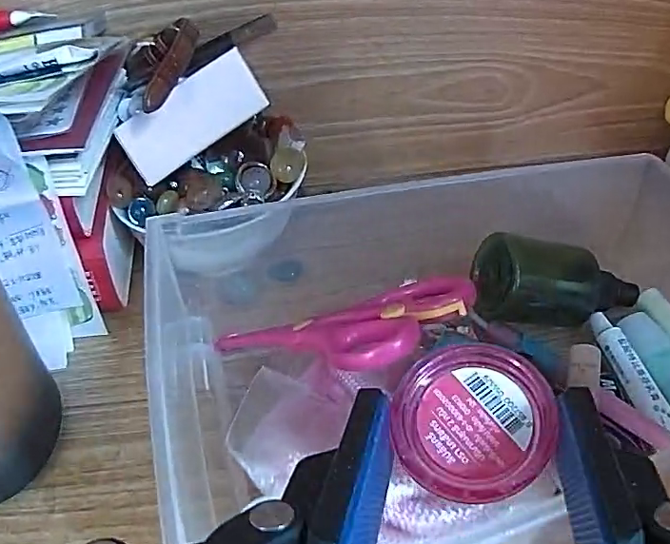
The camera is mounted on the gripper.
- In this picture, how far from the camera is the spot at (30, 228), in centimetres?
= 24.4
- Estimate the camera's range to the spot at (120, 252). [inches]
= 11.7
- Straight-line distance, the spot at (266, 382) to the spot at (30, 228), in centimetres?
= 14.8
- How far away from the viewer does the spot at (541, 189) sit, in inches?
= 10.7
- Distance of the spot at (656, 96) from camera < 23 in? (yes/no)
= yes
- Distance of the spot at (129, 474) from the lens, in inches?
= 9.3
